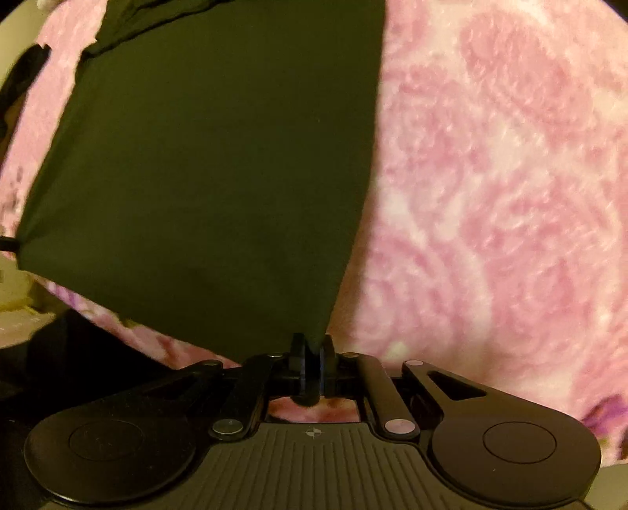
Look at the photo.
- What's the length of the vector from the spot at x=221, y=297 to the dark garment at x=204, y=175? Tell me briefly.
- Straight line: 6.7 centimetres.
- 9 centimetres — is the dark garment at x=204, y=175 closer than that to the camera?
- nope
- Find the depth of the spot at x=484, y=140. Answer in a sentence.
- The spot at x=484, y=140 sits about 12.9 centimetres away.
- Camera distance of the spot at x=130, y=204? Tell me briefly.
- 15.5 centimetres or so.
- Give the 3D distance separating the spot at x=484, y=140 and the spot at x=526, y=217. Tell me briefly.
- Around 4.8 centimetres, point to point.
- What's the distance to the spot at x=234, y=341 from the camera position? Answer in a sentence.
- It's roughly 14.8 centimetres from the lens.
